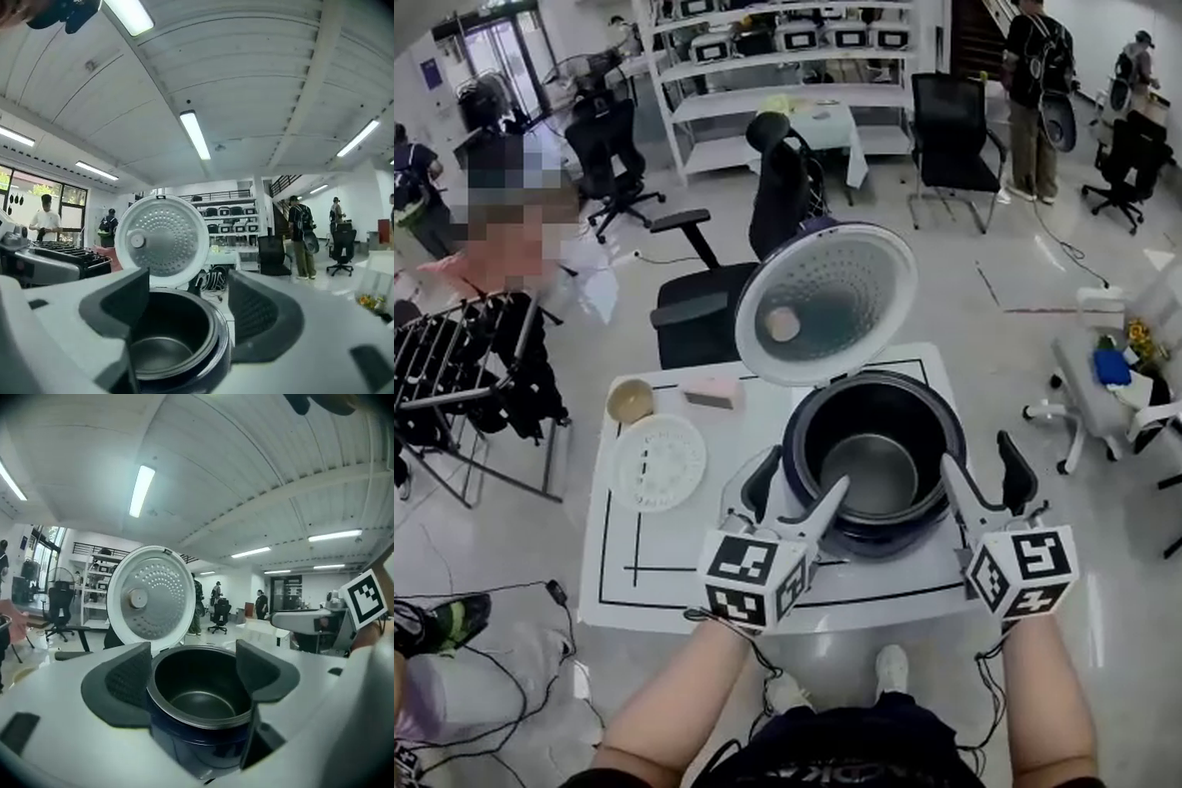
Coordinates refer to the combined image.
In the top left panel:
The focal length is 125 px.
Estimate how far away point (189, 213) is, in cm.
35.5
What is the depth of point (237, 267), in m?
2.094
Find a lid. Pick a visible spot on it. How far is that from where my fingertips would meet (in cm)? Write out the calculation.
Where the fingertips would meet: at (180, 268), depth ~ 10.7 cm
Lid: at (162, 239), depth ~ 34.6 cm
Forward = object depth - fingertip depth = 34.6 - 10.7 = 23.9 cm
Right of the fingertips ~ -6.6 cm
Down from the fingertips ~ 2.9 cm
Straight-line distance = sqrt(forward**2 + right**2 + down**2) = sqrt(23.9**2 + (-6.6)**2 + 2.9**2) = 25.0 cm
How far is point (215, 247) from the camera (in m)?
2.594
